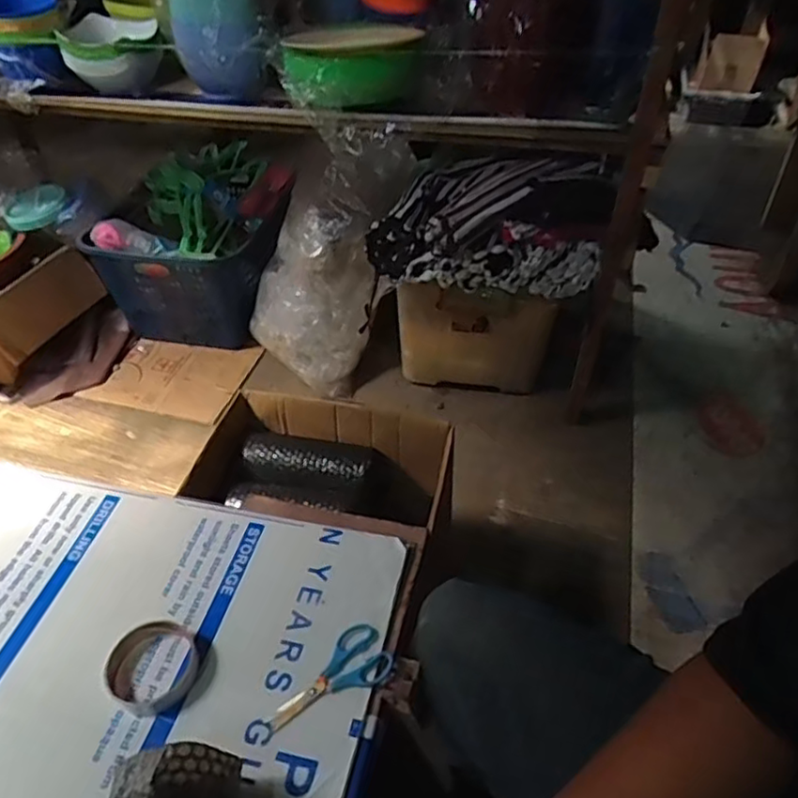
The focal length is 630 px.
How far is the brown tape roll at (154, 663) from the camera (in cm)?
59.6
